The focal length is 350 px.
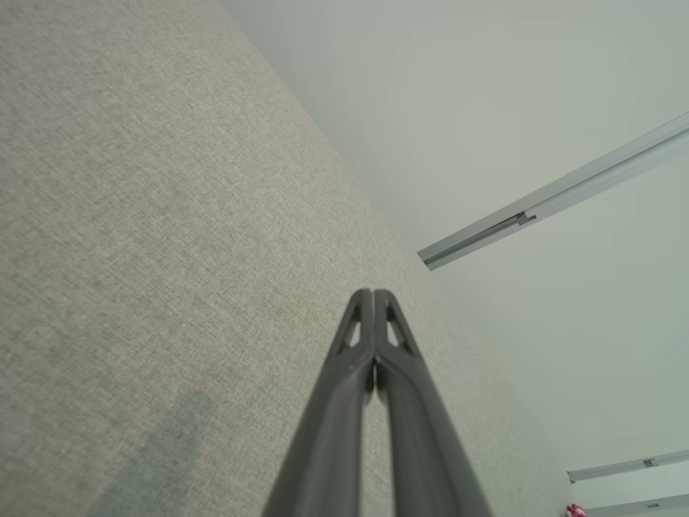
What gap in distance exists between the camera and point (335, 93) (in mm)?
626

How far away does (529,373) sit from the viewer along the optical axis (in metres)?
0.91

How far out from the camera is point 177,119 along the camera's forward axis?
214 mm

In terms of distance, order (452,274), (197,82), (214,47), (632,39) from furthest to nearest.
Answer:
(452,274), (632,39), (214,47), (197,82)

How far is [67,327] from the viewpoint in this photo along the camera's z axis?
12.9cm

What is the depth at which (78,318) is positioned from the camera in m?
0.13

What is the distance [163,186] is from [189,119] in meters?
0.06

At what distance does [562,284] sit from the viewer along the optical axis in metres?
0.75

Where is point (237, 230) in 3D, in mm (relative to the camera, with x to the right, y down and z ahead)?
(-60, -16, 207)

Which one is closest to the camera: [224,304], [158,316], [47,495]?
[47,495]

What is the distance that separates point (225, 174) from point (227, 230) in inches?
1.61

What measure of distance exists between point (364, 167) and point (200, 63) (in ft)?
1.49

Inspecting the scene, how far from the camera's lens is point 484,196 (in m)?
0.68

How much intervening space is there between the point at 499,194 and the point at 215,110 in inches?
22.76

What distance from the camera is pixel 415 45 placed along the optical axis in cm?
55.8

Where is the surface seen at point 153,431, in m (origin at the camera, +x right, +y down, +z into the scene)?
(-0.070, 0.064, 0.132)

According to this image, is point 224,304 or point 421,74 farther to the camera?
point 421,74

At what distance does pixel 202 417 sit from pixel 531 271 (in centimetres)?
77.7

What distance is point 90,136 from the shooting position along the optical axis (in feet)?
0.55

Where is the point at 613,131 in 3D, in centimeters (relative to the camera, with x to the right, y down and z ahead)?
(46.4, -22.3, 56.2)

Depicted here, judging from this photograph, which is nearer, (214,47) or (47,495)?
(47,495)

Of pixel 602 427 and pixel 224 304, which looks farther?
pixel 602 427

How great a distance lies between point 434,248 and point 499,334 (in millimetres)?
308
